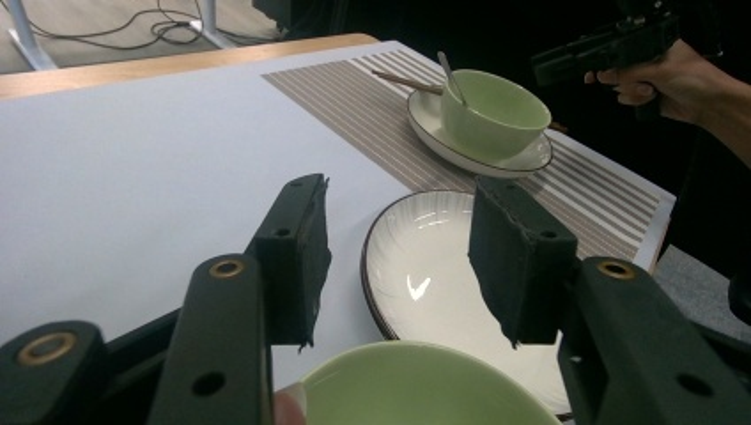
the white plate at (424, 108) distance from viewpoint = 0.47 metres.
